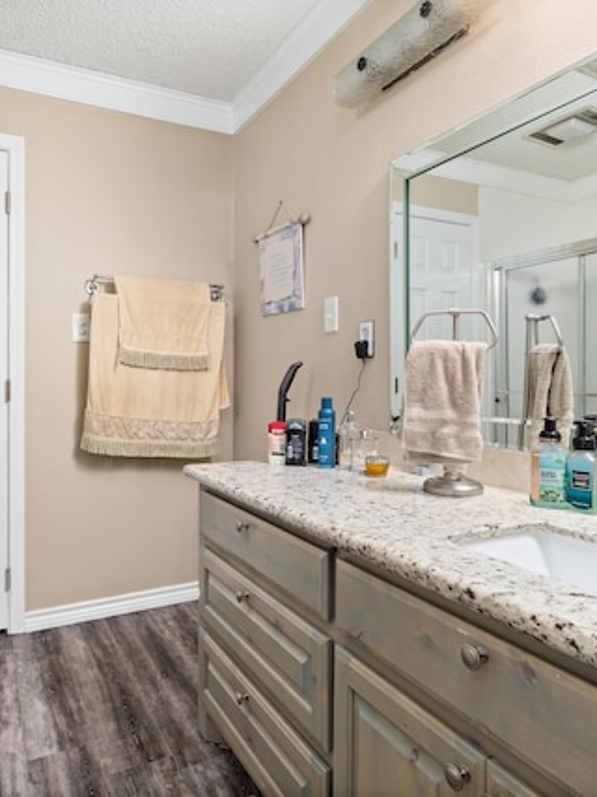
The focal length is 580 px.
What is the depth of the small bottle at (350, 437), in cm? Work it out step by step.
Endpoints: (352, 410), (352, 471)
True span ≈ 20.0 cm
Span in pixels = 471 - 410 = 61 px
Distance from the camera = focal length × true span / span in pixels = 580 × 20.0 / 61 = 190.2 cm
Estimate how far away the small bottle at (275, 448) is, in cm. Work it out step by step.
Endpoints: (277, 420), (277, 471)
True span ≈ 17.2 cm
Span in pixels = 471 - 420 = 51 px
Distance from the camera = focal length × true span / span in pixels = 580 × 17.2 / 51 = 195.6 cm
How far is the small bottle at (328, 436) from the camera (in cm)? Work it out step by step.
Endpoints: (327, 396), (327, 468)
True span ≈ 23.4 cm
Span in pixels = 468 - 396 = 72 px
Distance from the camera = focal length × true span / span in pixels = 580 × 23.4 / 72 = 188.5 cm
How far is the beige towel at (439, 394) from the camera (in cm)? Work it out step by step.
Endpoints: (447, 340), (440, 463)
True span ≈ 29.7 cm
Span in pixels = √((447 - 440)² + (463 - 340)²) = 123 px
Distance from the camera = focal length × true span / span in pixels = 580 × 29.7 / 123 = 140.0 cm
